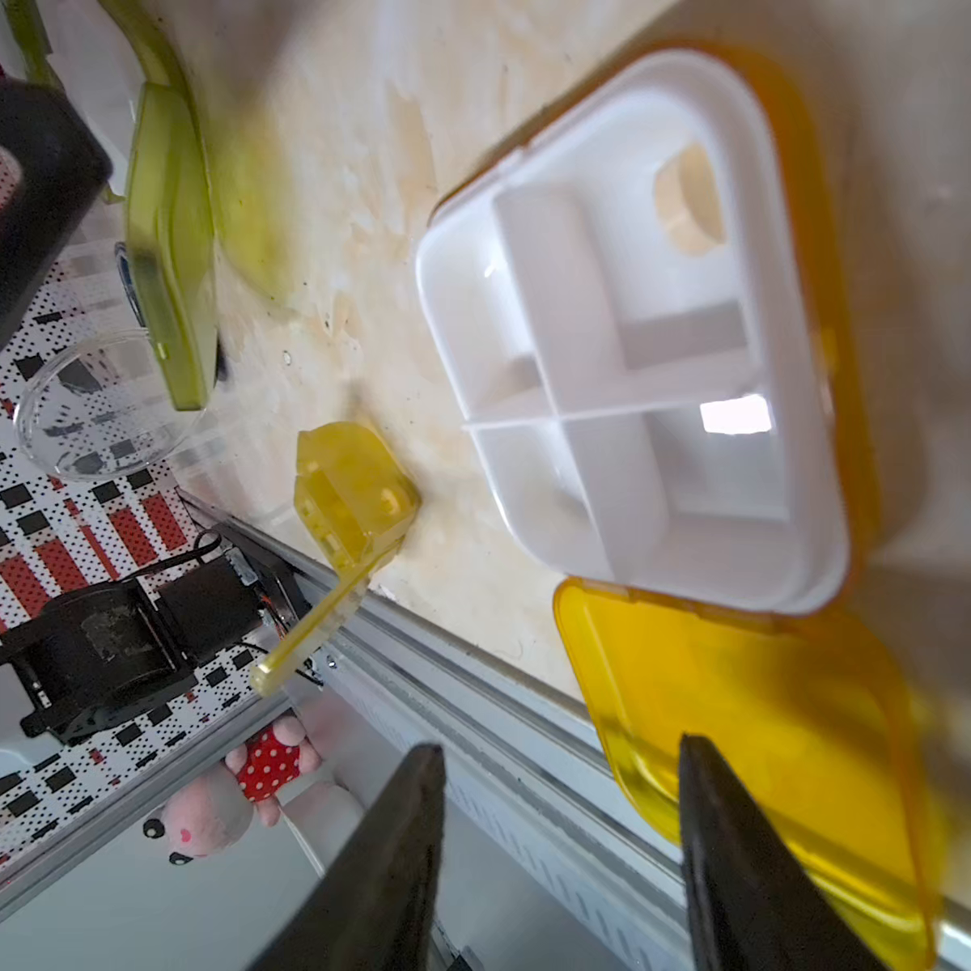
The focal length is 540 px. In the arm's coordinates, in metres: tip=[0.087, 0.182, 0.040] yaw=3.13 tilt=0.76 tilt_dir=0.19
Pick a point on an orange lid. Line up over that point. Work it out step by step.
Orange lid: pixel (763, 732)
Going straight down, the gripper lands at: (667, 660)
Error right in the image ≈ 0.022 m
Error up in the image ≈ -0.003 m
Image right, in the arm's axes = (cos(yaw), sin(yaw)) = (cos(3.13), sin(3.13)) = (-1.000, 0.012)
Image up, in the arm's axes = (-sin(yaw), cos(yaw)) = (-0.012, -1.000)
Move = error right × image right + error up × image up = 0.022 × (-1.000, 0.012) + (-0.003) × (-0.012, -1.000) = (-0.022, 0.003) m
Goal = tip + move = (0.087, 0.182) + (-0.022, 0.003) = (0.065, 0.185) m
Distance to move = √((-0.022)² + 0.003²) = 0.022 m
Lined up to begin with (within 0.02 m)? 0.022 ≥ 0.02, so no
